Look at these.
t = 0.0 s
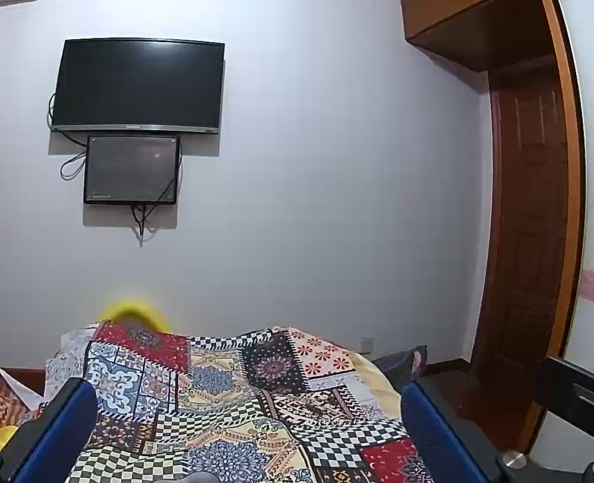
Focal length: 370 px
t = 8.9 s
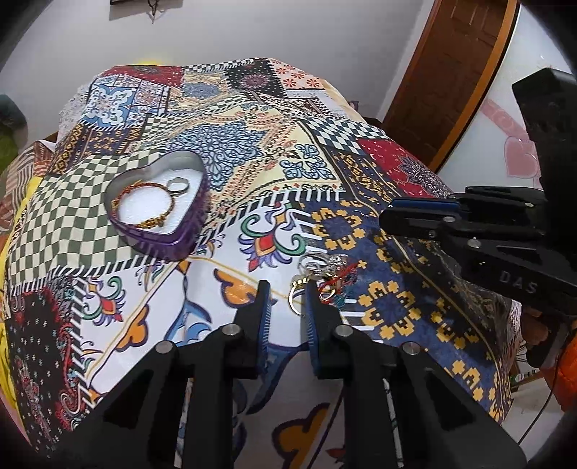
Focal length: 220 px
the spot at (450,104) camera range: 1.2 m
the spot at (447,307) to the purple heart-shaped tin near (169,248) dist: 0.2 m
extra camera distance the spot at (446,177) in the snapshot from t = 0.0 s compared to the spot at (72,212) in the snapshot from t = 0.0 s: 0.7 m
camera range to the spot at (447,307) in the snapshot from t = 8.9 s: 0.1 m
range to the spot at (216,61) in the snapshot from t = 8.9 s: 1.0 m
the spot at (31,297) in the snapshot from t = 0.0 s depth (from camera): 1.3 m
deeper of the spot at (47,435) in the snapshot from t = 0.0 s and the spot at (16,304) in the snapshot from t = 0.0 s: The spot at (16,304) in the snapshot from t = 0.0 s
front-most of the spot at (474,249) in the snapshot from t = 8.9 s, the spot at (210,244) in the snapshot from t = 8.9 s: The spot at (474,249) in the snapshot from t = 8.9 s
